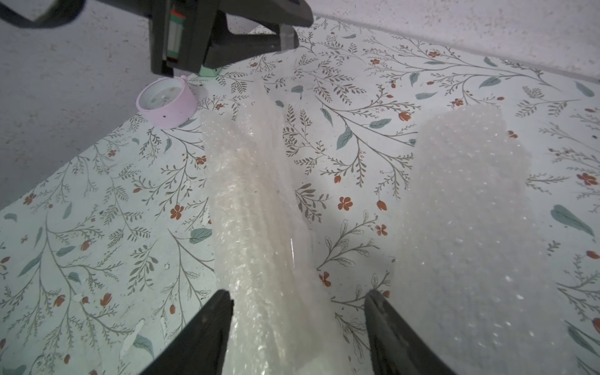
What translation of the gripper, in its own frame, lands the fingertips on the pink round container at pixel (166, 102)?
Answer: left by 22.1cm, up by 4.5cm and forward by 30.3cm
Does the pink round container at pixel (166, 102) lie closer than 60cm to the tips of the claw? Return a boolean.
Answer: true
